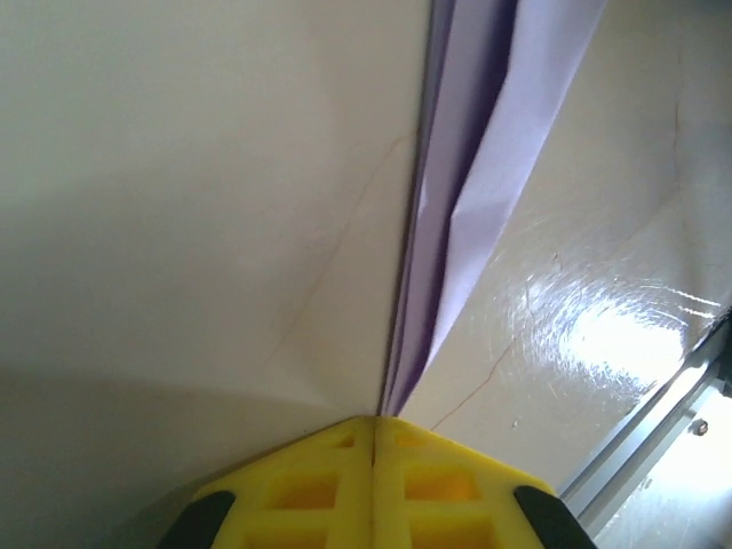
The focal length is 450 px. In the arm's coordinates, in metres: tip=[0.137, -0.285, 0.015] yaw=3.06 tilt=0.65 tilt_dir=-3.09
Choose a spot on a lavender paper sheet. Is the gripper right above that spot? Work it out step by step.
Lavender paper sheet: at (504, 56)
Where the gripper would land: (371, 439)
Gap right in the picture: about 0.029 m
Gap up in the picture: about 0.073 m
Picture right, in the arm's axes = (cos(yaw), sin(yaw)) = (cos(3.06), sin(3.06)) = (-0.997, 0.082)
Picture up, in the arm's axes = (-sin(yaw), cos(yaw)) = (-0.082, -0.997)
Move = gap right * picture right + gap up * picture up = 0.029 * (-0.997, 0.082) + 0.073 * (-0.082, -0.997) = (-0.035, -0.070) m
Goal = tip + move = (0.137, -0.285) + (-0.035, -0.070) = (0.102, -0.355) m
Length of the move = sqrt((-0.035)^2 + (-0.070)^2) = 0.078 m
Lined up (within 0.02 m)? 0.078 >= 0.02, so no
